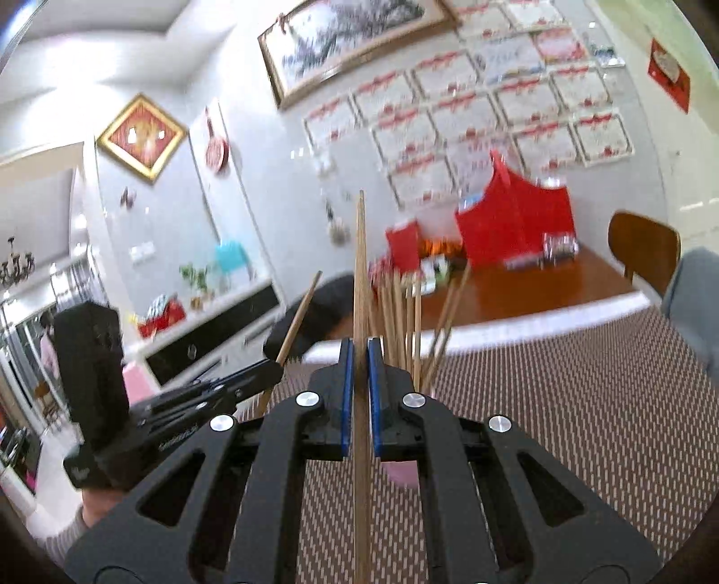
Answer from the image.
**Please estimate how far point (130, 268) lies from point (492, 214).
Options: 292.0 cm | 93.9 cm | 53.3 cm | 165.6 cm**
165.6 cm

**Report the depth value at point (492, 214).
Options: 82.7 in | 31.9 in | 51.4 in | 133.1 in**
31.9 in

